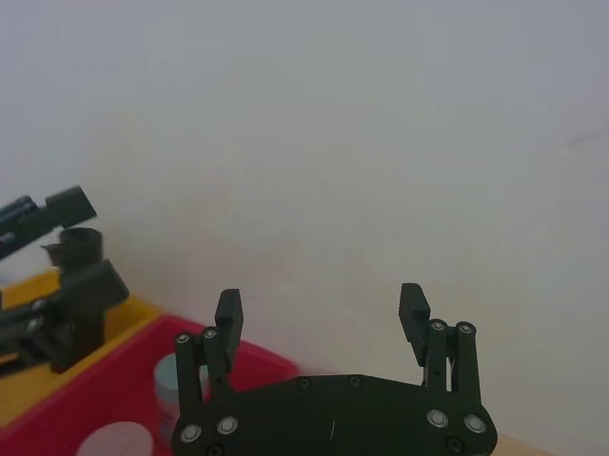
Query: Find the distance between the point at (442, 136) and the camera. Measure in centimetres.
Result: 29.0 cm.
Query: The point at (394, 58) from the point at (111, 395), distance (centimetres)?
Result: 40.4 cm.
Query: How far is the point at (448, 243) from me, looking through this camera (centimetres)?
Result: 31.3 cm.
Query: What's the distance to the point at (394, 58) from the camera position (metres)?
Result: 0.287 m.
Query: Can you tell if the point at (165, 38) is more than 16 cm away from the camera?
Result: Yep.
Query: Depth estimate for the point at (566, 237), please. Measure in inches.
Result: 11.0 in.
